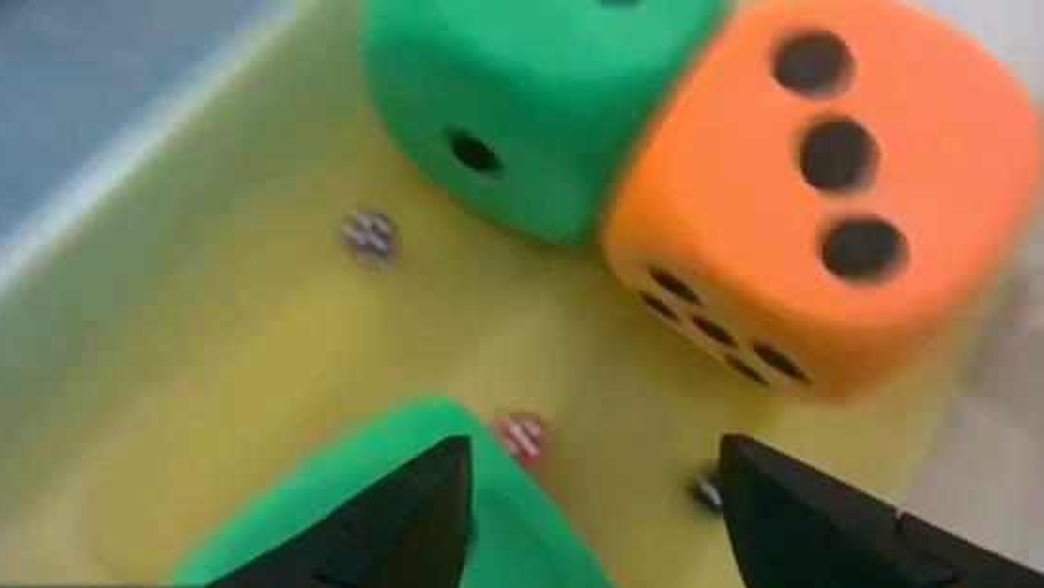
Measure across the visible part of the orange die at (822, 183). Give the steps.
Real span ≈ 8.0 cm
Edges: (686, 75), (968, 299)
Span in pixels = √((968 − 686)² + (299 − 75)²) = 360 px
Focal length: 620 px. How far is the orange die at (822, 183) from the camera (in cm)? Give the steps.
Depth = focal length × real span / span in pixels = 620 × 8.0 / 360 = 13.8 cm
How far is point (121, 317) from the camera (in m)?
0.198
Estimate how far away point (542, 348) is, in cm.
21.1
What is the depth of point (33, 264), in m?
0.201
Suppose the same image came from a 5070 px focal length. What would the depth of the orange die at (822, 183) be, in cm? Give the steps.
Depth = focal length × real span / span in pixels = 5070 × 8.0 / 360 = 112.7 cm
